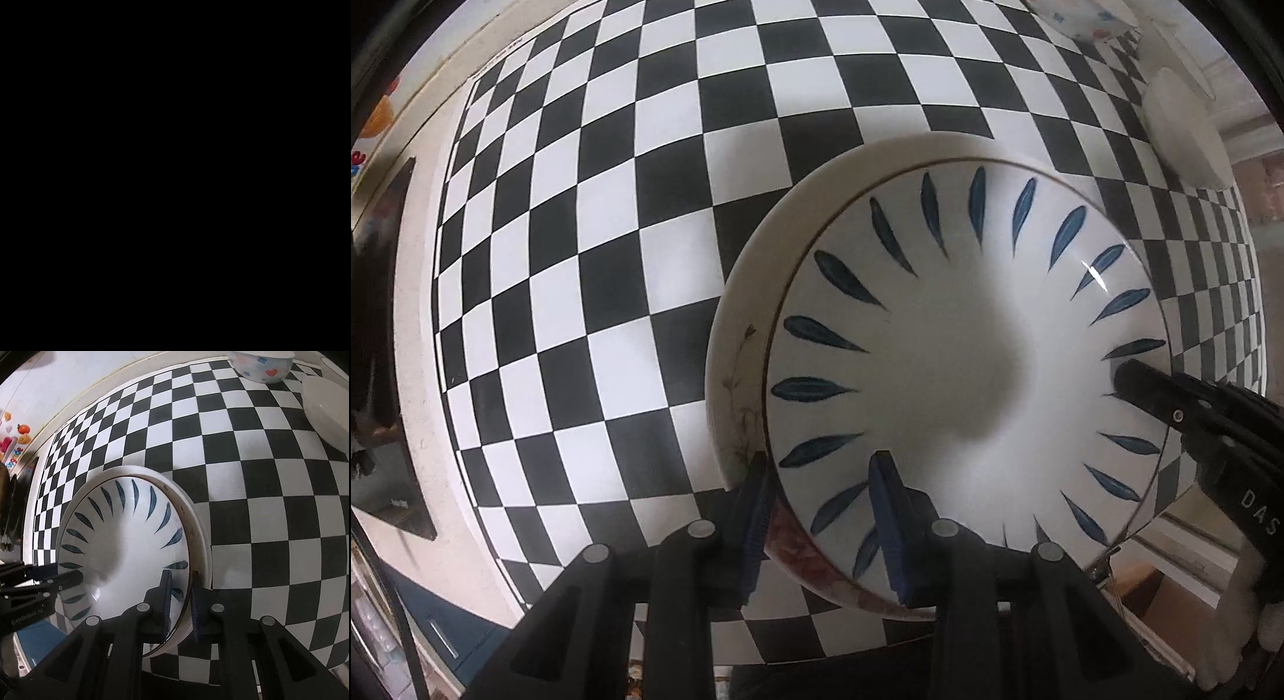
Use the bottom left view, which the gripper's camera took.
**Question:** Which is further off, the surface at (x=241, y=444) or the surface at (x=194, y=530)?
**Answer:** the surface at (x=241, y=444)

**Question:** What margin of depth does the surface at (x=275, y=432) have over the larger cream plate seen at (x=202, y=540)?
**Answer:** 1.5 inches

**Question:** For this image, determine the depth of the surface at (x=106, y=538).
**Answer:** 6.7 inches

**Question:** Compute the depth of the surface at (x=284, y=573) in camera coordinates.
**Answer:** 5.2 inches

**Question:** Measure the surface at (x=254, y=533) to the surface at (x=106, y=538), straight line.
**Answer:** 6.1 inches

**Question:** depth from camera for the surface at (x=182, y=668)
**Answer:** 5.8 inches

**Question:** How far away from the viewer does the surface at (x=254, y=533) sit?
**Answer:** 5.9 inches

**Question:** Could you work out the distance between the surface at (x=241, y=444) and the larger cream plate seen at (x=202, y=540)?
**Answer:** 5.2 inches

